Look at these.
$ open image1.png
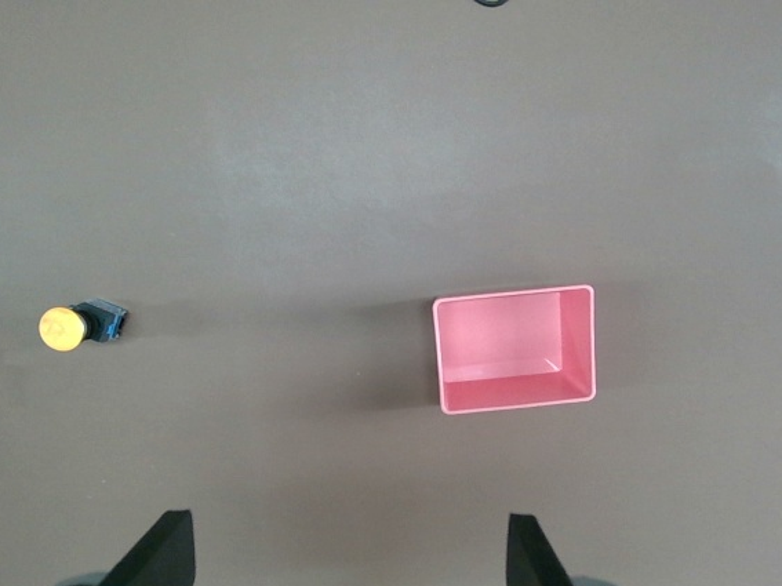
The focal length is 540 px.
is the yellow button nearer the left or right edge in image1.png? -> left
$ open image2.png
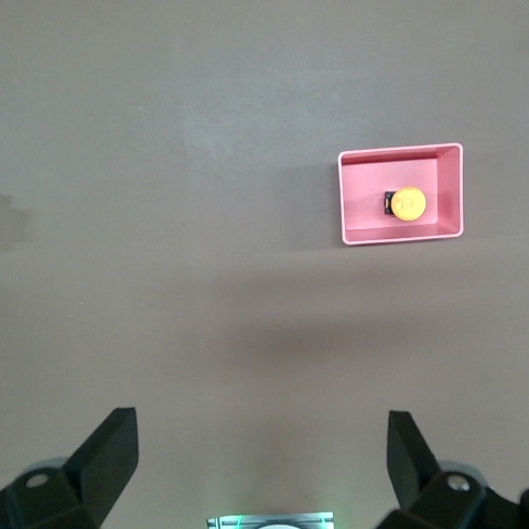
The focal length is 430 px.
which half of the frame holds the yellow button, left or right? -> right
